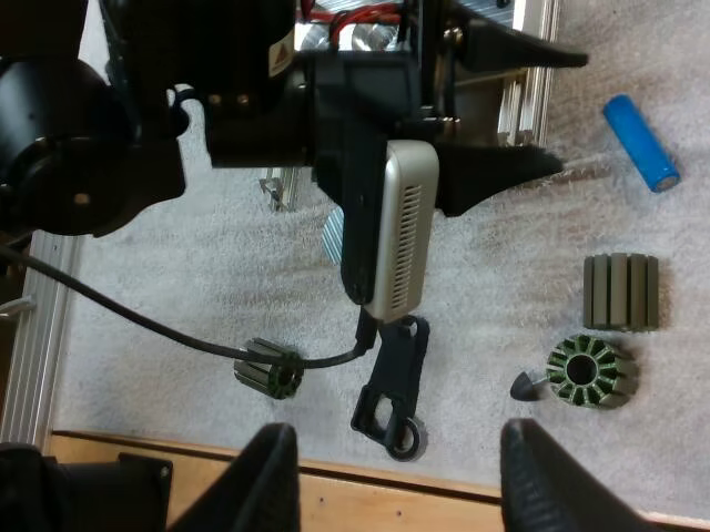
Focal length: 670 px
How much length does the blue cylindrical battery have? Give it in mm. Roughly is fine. 66 millimeters.
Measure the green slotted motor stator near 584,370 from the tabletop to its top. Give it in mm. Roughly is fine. 39 millimeters.
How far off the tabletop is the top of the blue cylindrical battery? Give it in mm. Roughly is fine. 18 millimeters.
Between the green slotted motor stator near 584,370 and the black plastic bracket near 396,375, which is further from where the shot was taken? The black plastic bracket.
